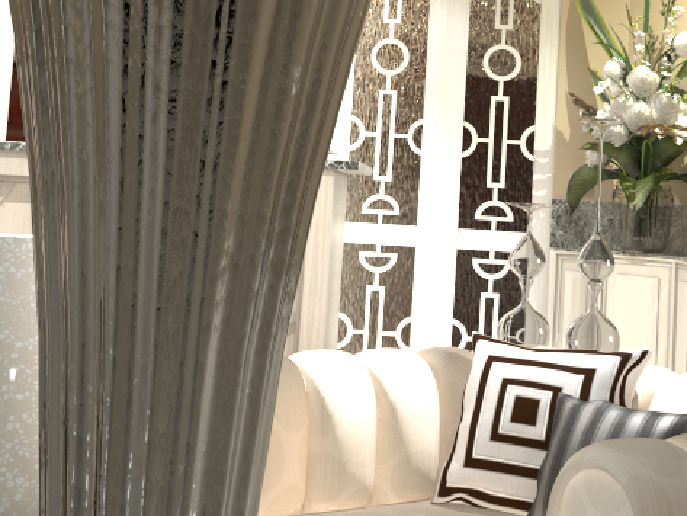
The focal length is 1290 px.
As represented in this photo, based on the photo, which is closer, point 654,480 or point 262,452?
point 262,452

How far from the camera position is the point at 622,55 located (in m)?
4.22

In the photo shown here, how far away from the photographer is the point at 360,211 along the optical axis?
4.58m

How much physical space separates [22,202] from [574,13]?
219cm

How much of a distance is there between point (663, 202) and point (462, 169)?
77 centimetres

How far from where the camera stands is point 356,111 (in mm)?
4572

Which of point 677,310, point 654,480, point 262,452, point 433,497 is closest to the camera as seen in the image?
point 262,452

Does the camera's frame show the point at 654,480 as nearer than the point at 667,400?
Yes

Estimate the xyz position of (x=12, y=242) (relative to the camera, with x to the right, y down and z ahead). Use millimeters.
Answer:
(-422, -23, 1694)

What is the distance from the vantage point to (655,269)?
13.4ft

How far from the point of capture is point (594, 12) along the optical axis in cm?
438

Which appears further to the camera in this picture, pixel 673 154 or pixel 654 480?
pixel 673 154

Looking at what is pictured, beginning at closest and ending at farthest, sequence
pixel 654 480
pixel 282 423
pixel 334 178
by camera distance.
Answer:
pixel 654 480, pixel 282 423, pixel 334 178

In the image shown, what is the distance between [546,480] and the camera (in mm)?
1727

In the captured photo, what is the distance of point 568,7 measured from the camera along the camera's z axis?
4.47 metres

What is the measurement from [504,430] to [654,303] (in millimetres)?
2388

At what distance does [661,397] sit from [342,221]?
1.57 meters

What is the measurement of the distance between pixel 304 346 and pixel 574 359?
1.28 metres

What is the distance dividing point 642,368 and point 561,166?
269cm

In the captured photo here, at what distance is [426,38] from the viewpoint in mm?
4541

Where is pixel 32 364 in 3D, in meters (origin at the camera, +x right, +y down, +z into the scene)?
(-0.38, 0.13, 1.66)

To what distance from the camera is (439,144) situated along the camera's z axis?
4540 millimetres

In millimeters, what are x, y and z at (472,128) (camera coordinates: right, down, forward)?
(458, -455, 4528)
